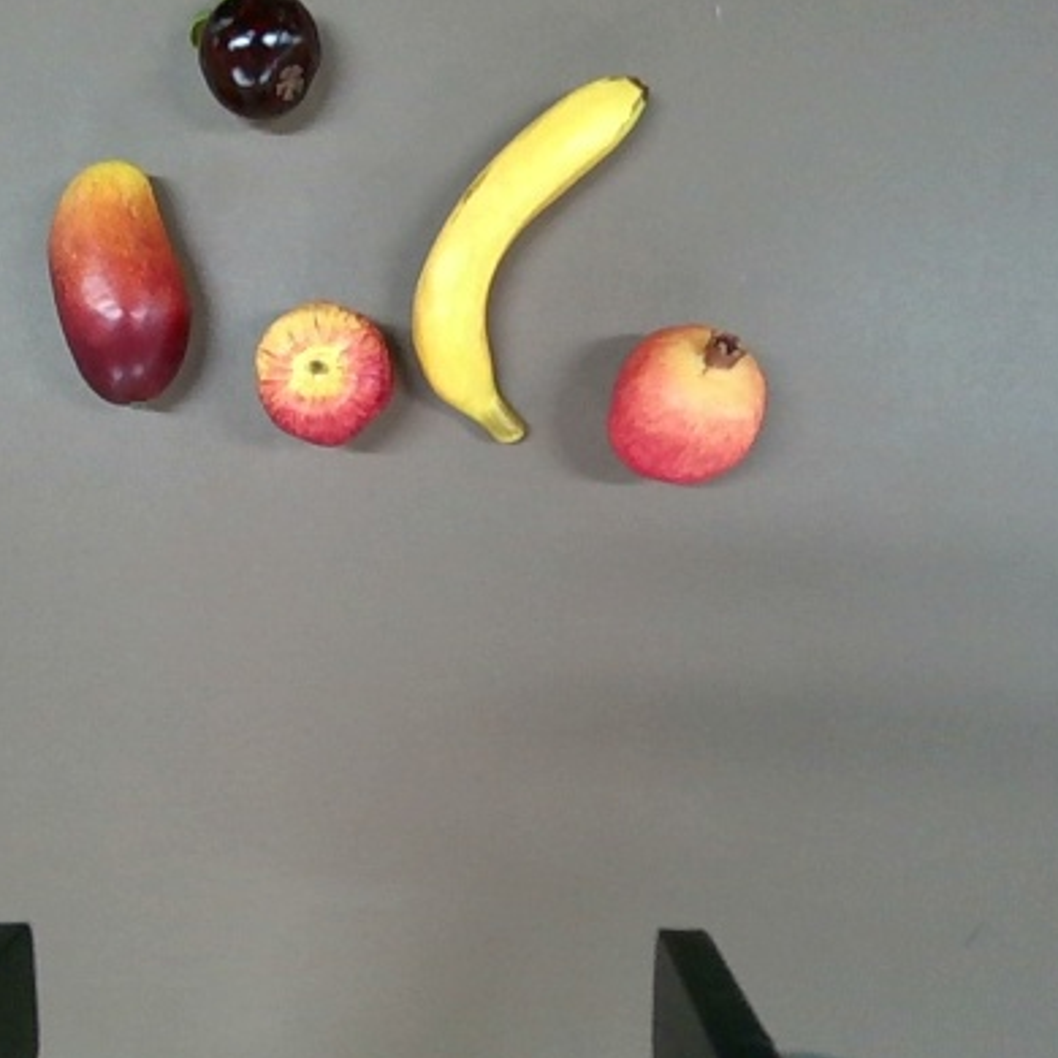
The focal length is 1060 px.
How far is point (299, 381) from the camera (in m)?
0.517
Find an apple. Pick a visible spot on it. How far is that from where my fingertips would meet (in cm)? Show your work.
Where the fingertips would meet: pixel (344, 984), depth ≈ 16.4 cm
Apple: pixel (687, 392), depth ≈ 50.2 cm
Ahead = object depth - fingertip depth = 50.2 - 16.4 = 33.8 cm
Right of the fingertips ≈ 14.3 cm
Down from the fingertips ≈ -15.5 cm
Total distance = sqrt(ahead^2 + right^2 + down^2) = sqrt(33.8^2 + 14.3^2 + (-15.5)^2) = 39.8 cm
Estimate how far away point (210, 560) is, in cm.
60.0
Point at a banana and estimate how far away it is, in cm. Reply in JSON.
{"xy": [549, 155], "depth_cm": 52.0}
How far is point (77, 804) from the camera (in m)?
0.629
